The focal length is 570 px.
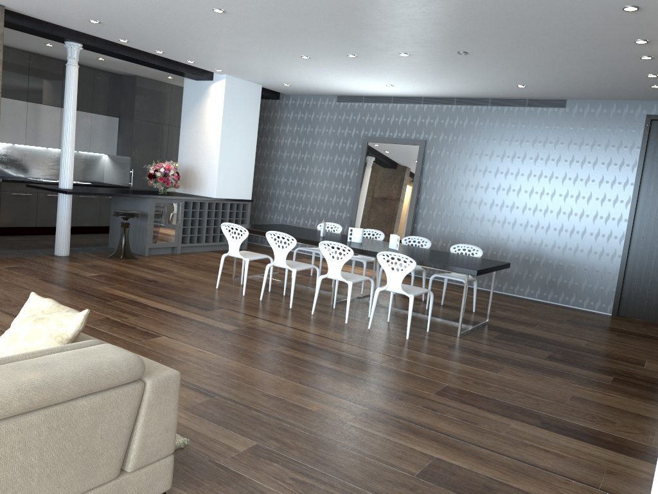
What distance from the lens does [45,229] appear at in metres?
9.65

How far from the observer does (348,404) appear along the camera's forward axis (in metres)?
3.80

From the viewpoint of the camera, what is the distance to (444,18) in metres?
5.10

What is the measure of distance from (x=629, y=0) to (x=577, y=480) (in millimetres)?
3353

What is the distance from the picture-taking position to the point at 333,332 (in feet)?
18.1

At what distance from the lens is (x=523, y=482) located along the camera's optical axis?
118 inches

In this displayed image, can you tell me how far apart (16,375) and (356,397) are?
96.6 inches

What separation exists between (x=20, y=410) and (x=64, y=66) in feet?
31.3

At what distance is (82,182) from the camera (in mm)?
10200

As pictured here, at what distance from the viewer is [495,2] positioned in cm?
452

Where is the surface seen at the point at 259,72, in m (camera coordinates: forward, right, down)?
(8.91, -1.08, -2.73)

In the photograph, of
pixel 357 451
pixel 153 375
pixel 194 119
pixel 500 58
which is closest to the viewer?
pixel 153 375

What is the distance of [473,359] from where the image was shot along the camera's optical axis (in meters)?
5.17

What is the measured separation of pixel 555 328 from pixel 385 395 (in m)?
3.63

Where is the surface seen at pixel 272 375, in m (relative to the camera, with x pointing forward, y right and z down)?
(4.19, -0.42, 0.94)

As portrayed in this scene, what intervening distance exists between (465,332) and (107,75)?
8280mm

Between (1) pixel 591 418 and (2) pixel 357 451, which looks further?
(1) pixel 591 418

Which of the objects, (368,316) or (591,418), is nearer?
(591,418)

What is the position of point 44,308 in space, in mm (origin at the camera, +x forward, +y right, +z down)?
(2695, -1348, 290)

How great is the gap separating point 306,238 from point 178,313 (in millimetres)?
1870

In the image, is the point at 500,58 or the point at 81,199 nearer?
the point at 500,58

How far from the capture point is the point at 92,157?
11.0 metres

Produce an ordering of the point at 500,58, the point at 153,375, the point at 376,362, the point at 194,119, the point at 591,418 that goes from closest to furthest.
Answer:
the point at 153,375
the point at 591,418
the point at 376,362
the point at 500,58
the point at 194,119
